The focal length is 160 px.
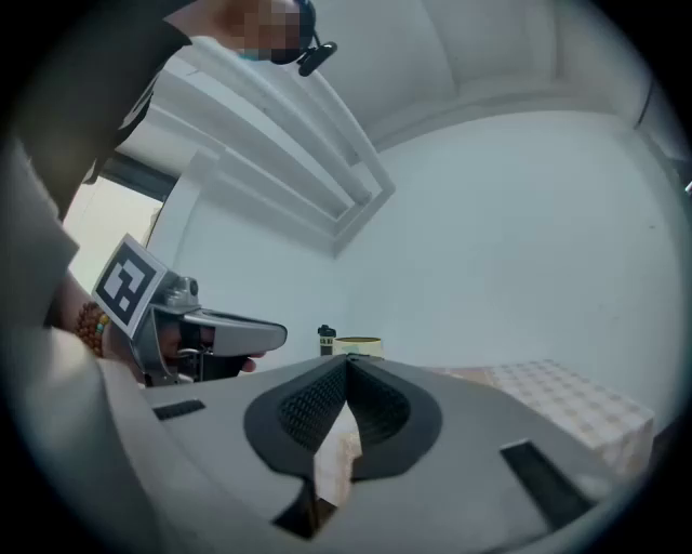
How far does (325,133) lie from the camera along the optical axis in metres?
1.29

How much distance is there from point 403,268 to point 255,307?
817mm

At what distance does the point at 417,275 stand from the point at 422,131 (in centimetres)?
128.5

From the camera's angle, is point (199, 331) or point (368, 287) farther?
point (368, 287)

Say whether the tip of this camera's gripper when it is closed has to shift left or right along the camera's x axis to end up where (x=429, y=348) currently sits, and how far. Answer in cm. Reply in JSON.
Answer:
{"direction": "right", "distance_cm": 42.5}

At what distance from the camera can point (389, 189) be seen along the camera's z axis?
107.9cm

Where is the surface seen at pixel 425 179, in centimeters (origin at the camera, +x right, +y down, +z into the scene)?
(54.1, -64.8, 96.7)

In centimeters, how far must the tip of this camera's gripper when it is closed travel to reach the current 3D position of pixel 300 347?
86.7

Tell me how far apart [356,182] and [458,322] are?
104.4 cm

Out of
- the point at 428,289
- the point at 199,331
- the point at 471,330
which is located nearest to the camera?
the point at 199,331

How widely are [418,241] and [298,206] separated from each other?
81.1 cm

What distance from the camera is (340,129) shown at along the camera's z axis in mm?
671

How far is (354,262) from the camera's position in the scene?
3.783ft

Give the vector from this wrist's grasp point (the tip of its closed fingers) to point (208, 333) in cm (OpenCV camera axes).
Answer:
(-11.1, -0.1, 0.3)

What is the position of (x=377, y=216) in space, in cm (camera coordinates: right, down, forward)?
(22.4, -40.7, 112.9)

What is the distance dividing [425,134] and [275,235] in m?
1.44

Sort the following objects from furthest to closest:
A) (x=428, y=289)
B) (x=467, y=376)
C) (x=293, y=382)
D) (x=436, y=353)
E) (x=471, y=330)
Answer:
(x=428, y=289) → (x=436, y=353) → (x=471, y=330) → (x=467, y=376) → (x=293, y=382)

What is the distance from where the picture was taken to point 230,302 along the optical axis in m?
0.61

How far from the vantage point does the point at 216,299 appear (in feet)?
1.85

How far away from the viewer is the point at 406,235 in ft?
3.17

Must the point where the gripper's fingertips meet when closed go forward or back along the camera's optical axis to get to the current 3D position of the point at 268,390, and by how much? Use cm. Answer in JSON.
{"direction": "back", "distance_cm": 5.1}

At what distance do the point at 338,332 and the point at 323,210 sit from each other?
3.082 ft

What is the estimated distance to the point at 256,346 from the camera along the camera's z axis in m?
0.14

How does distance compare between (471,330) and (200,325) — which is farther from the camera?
(471,330)

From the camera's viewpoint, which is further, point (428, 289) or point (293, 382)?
point (428, 289)

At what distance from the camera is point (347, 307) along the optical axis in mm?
1086

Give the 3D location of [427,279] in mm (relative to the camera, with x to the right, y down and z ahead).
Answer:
(436, 35, 825)
